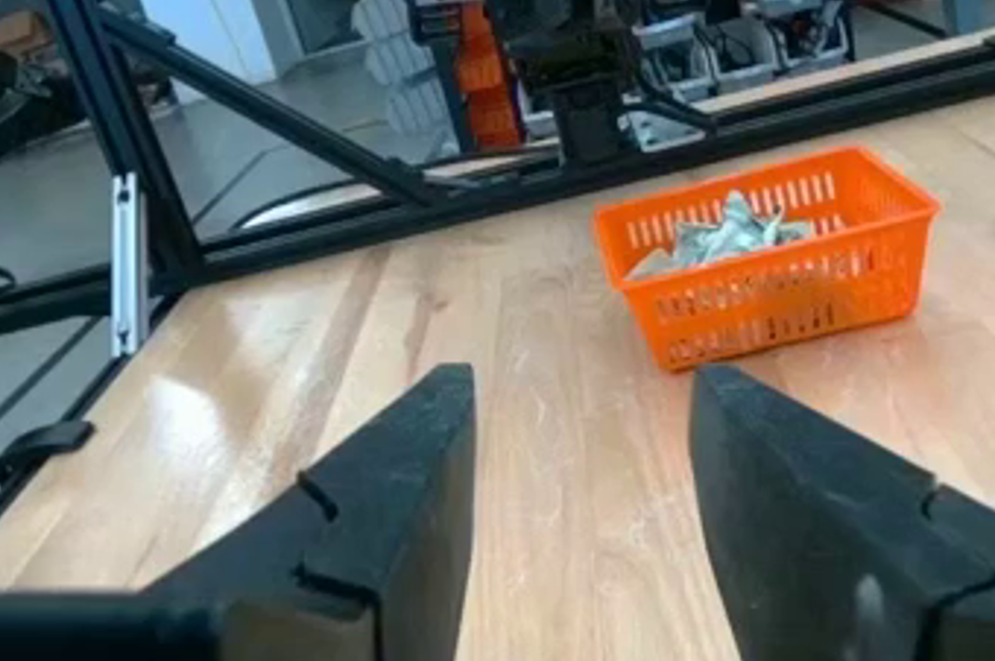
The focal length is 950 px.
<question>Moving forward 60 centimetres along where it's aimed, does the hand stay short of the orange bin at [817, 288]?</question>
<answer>No</answer>
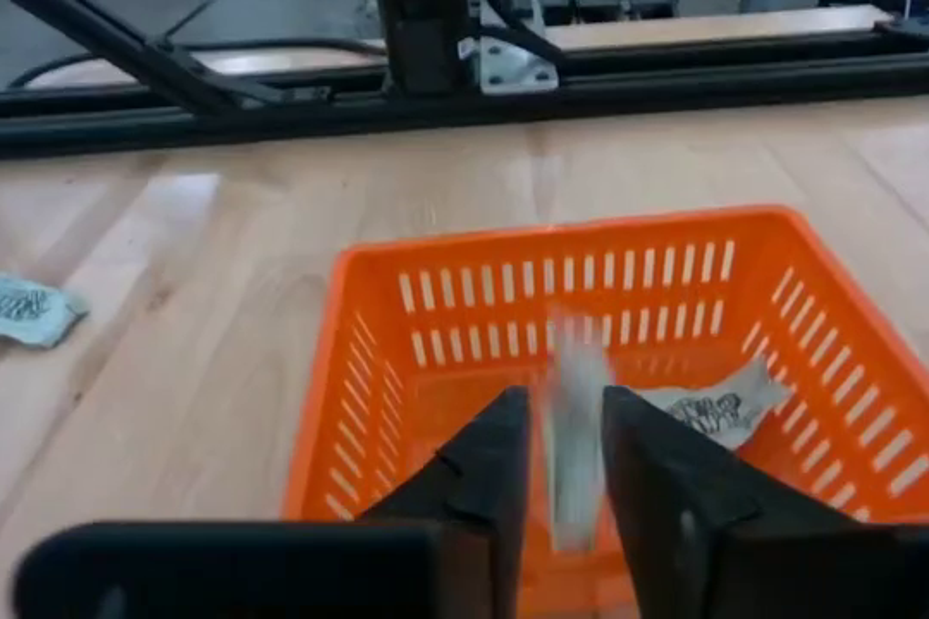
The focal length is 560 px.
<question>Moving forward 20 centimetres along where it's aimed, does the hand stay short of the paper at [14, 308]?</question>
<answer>No</answer>
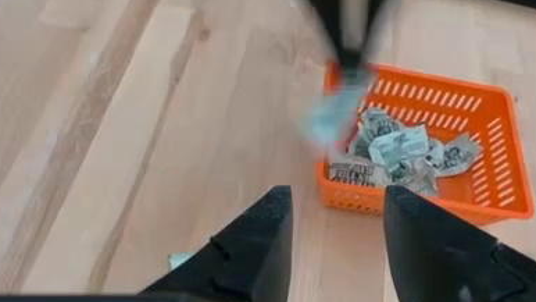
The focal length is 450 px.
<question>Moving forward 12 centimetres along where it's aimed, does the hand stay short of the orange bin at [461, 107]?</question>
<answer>Yes</answer>
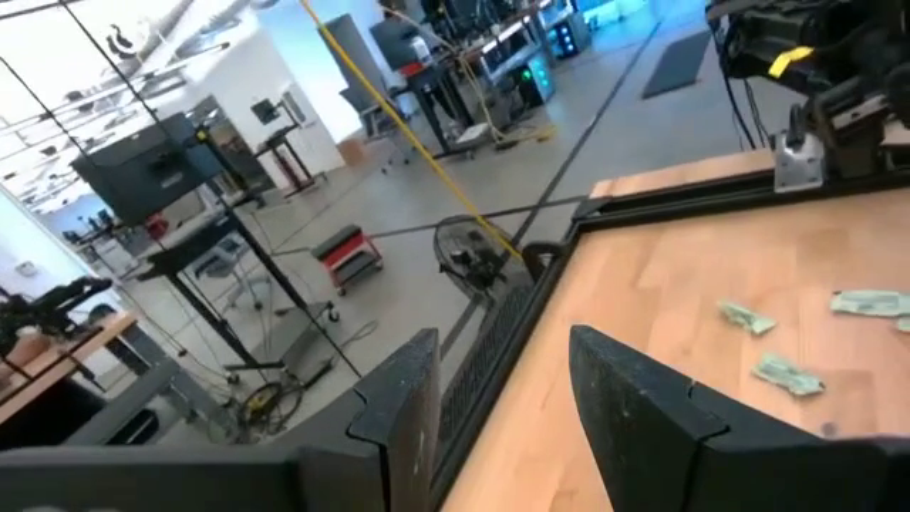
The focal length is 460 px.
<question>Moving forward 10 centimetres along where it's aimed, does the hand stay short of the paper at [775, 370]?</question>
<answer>Yes</answer>
